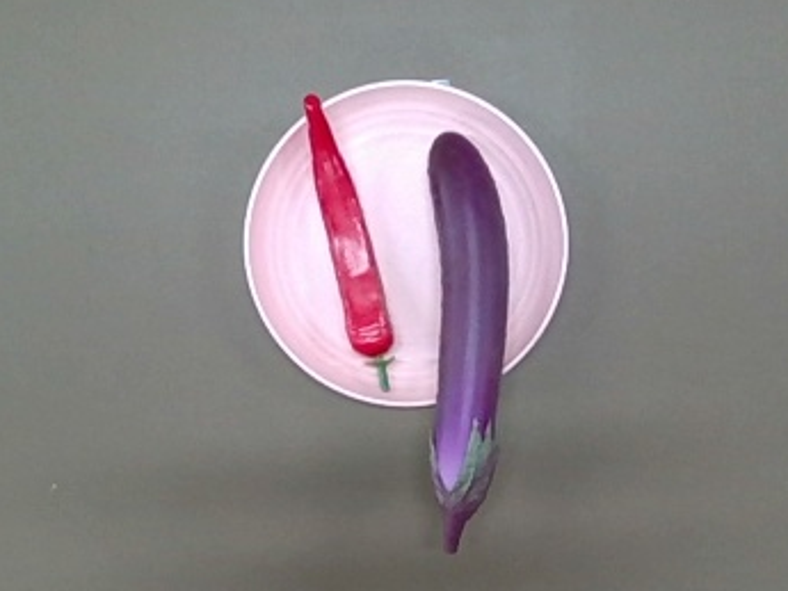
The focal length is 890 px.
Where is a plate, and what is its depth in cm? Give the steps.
Position in the image: (387, 124)
Edge pixels: (406, 81), (406, 405)
Apparent span = 405 − 81 = 324 px
True span ≈ 20.0 cm
Distance = focal length × true span / apparent span = 890 × 20.0 / 324 = 54.9 cm
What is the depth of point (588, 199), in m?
0.57
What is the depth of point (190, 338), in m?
0.57
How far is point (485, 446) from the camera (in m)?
0.53
